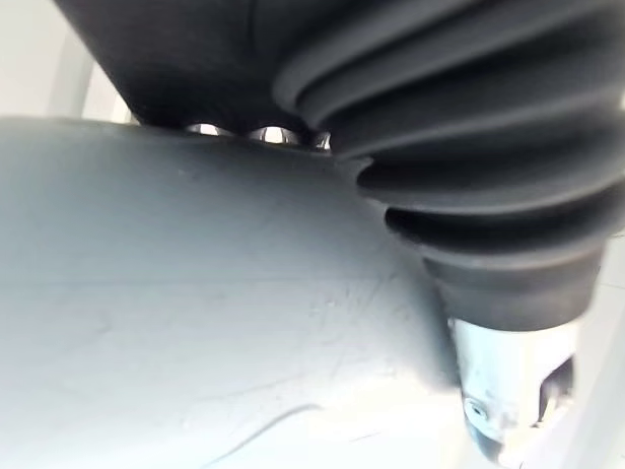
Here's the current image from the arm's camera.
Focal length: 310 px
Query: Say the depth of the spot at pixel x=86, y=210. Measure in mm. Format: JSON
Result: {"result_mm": 65}
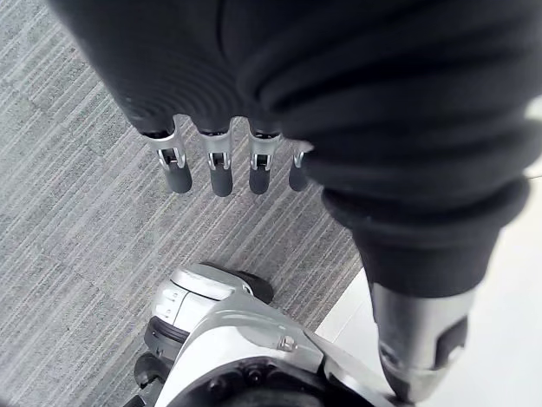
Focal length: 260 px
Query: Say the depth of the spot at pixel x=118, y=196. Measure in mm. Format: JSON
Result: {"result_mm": 568}
